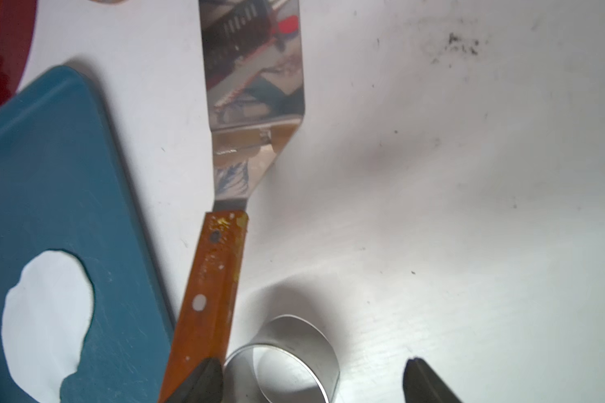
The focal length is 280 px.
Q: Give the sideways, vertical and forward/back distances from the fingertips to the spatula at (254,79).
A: To get to the spatula at (254,79): 0.040m left, 0.082m up and 0.135m forward.
